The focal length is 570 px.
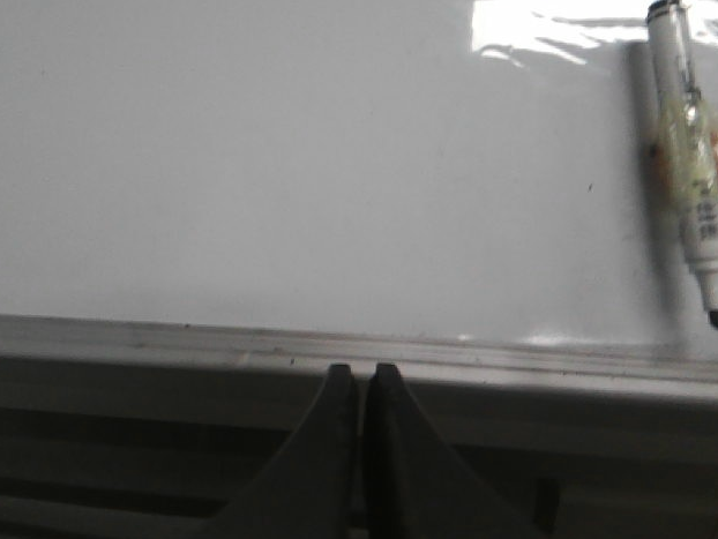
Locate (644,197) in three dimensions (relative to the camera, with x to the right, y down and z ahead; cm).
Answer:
(12.0, -3.0, 23.9)

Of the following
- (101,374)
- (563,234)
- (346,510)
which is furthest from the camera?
(101,374)

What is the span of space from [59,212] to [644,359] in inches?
10.46

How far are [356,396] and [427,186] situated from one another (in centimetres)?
16.4

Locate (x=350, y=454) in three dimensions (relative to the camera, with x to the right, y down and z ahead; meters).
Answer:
(-0.001, 0.026, 0.083)

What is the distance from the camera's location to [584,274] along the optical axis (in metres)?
0.24

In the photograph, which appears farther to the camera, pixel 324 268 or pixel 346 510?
pixel 324 268

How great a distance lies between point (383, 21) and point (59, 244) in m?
0.18

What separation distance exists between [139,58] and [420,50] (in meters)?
0.13

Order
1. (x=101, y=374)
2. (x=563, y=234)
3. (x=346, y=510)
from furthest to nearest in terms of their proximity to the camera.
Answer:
(x=101, y=374)
(x=563, y=234)
(x=346, y=510)

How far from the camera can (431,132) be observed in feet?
0.82

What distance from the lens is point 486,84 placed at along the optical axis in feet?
0.82

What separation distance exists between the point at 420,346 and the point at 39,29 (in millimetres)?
240

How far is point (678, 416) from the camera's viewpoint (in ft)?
0.76

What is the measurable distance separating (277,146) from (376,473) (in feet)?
0.63

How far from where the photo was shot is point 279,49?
0.866ft

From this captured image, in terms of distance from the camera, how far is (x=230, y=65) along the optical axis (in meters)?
0.27

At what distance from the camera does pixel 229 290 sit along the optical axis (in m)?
0.26

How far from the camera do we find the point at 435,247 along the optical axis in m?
0.25

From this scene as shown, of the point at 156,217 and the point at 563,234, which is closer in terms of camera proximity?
the point at 563,234

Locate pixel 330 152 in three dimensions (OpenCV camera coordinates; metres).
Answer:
(-0.013, -0.053, 0.256)

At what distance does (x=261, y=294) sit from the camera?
0.25 m
